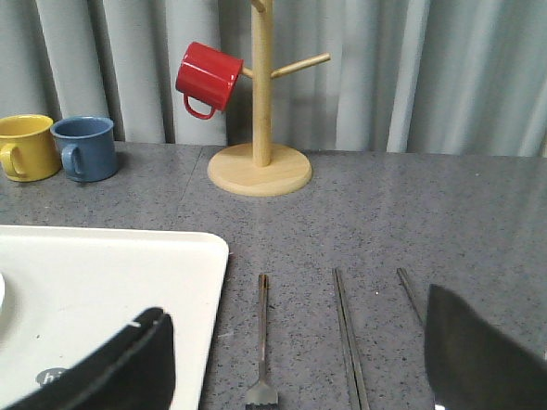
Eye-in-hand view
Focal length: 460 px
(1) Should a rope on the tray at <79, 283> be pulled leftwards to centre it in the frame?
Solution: No
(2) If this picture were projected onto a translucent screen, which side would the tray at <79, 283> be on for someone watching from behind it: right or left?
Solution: Right
